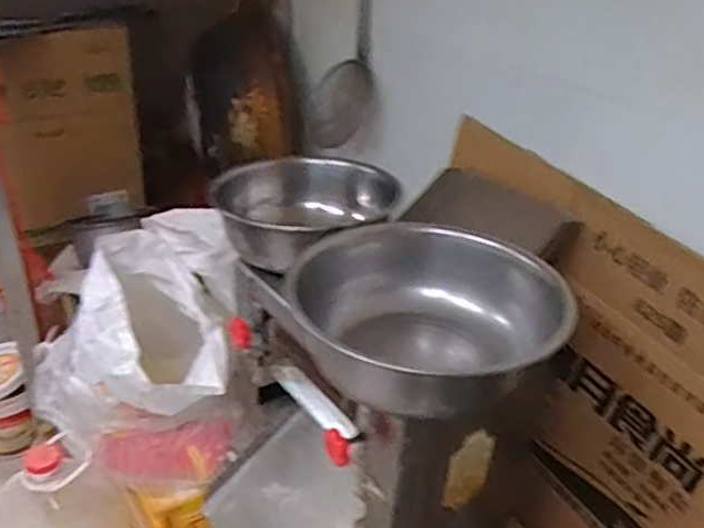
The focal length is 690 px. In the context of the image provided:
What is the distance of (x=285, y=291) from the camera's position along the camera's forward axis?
1008 mm

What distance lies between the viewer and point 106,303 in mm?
1233

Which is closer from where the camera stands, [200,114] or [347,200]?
[347,200]

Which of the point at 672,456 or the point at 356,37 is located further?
the point at 356,37

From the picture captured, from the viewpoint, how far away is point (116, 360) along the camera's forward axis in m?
1.196

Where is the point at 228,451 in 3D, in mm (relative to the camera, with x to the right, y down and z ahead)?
(-252, 381, 1387)

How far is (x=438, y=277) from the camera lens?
104.2cm

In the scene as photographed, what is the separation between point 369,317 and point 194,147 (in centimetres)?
126.2

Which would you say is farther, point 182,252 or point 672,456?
point 182,252

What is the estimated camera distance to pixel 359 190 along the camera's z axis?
130.9cm

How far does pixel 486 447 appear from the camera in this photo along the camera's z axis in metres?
1.033

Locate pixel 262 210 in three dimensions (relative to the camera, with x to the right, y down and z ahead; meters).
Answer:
(-0.164, -0.097, 1.268)

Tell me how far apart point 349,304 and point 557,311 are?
11.76 inches

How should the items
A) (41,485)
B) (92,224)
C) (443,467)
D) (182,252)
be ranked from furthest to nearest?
(92,224)
(182,252)
(41,485)
(443,467)

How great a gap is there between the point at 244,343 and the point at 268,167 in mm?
321

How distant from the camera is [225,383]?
1296 mm

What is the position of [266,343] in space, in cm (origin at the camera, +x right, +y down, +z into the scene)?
(-15.3, 14.2, 122.2)

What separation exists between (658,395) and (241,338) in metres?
0.689

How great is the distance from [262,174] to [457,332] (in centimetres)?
46.5

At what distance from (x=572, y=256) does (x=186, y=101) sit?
1.241 m

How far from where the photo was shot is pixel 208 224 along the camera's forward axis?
1525 mm

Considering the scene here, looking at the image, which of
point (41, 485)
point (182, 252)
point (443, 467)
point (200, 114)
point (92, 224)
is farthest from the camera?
point (200, 114)

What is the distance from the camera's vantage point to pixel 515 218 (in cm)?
118.6
